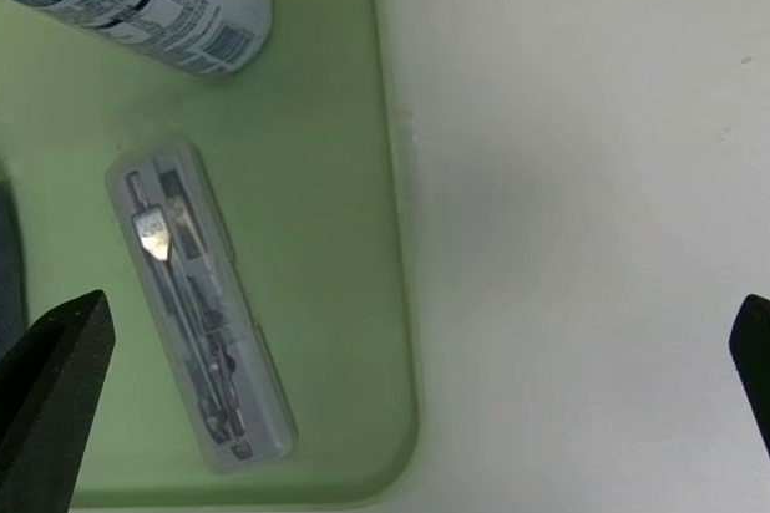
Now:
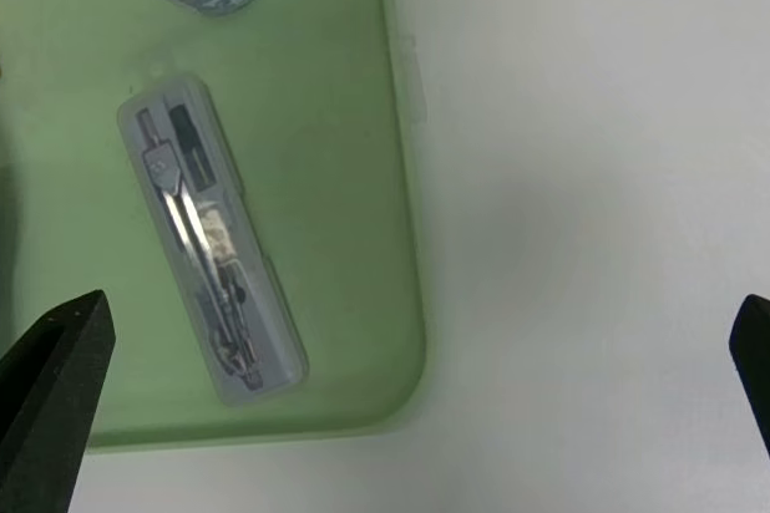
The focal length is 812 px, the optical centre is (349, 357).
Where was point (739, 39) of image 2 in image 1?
[737, 136]
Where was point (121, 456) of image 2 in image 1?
out of view
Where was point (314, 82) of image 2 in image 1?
[310, 152]
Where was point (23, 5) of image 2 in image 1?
[5, 53]
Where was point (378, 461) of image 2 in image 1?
out of view
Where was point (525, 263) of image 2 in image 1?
[520, 344]
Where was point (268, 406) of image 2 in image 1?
[257, 474]
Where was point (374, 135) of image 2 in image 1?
[371, 209]
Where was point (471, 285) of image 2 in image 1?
[466, 364]
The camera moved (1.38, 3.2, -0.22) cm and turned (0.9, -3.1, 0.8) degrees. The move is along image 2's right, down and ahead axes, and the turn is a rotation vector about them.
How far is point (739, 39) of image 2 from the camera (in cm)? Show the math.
Same point in image 1: (737, 136)
Lens distortion: small
Corrected for the turn = (737, 136) rotated by (-0.9, 3.1, -0.8) degrees = (787, 138)
Shift in y = 138 − 39 = 99 px
Pixels from centre = 138 − 357 = -219 px
Depth = (focal length × move down − pixels from centre × move ahead) ÷ shift = (812 × 3.2 − (-219) × (-0.22)) ÷ 99 = (2598.4 − 48.18) ÷ 99 = 2550.22 ÷ 99 = 25.8 cm
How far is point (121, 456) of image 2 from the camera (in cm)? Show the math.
Same point in image 1: out of view, so can't triangulate
Depth by eye ≈ 34.9 cm
